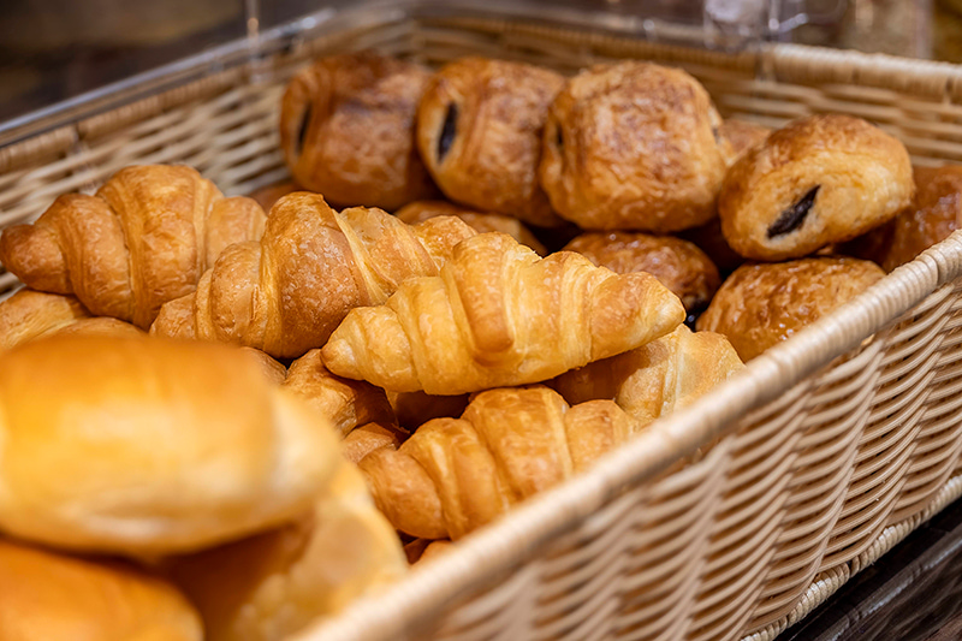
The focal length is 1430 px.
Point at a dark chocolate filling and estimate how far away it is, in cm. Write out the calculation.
Pixel: (447, 131)
Edges: (440, 161), (453, 104)
Size in the image = √((453 − 440)² + (161 − 104)²) = 58 px
Real size ≈ 2.6 cm
Depth = focal length × real size ÷ size in the image = 1430 × 2.6 ÷ 58 = 64.1 cm
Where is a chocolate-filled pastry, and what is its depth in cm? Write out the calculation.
Pixel: (814, 188)
Edges: (723, 221), (908, 154)
Size in the image = √((908 − 723)² + (221 − 154)²) = 197 px
Real size ≈ 7.5 cm
Depth = focal length × real size ÷ size in the image = 1430 × 7.5 ÷ 197 = 54.4 cm
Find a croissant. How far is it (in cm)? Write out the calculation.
Pixel: (500, 320)
Edges: (324, 349), (674, 295)
Size in the image = √((674 − 324)² + (349 − 295)²) = 354 px
Real size ≈ 11.7 cm
Depth = focal length × real size ÷ size in the image = 1430 × 11.7 ÷ 354 = 47.3 cm
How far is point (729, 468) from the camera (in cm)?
43.1
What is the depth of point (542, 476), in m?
0.439
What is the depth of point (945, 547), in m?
0.533
